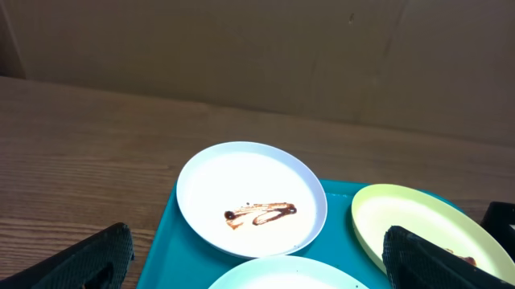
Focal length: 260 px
<question>After exchanging the two side halves of this picture, would the right half contain the part of the yellow-green plate at <389, 205>?</question>
<answer>No</answer>
<question>From the camera's own point of view, is the yellow-green plate at <389, 205> toward its right or left?</question>
<answer>Right</answer>
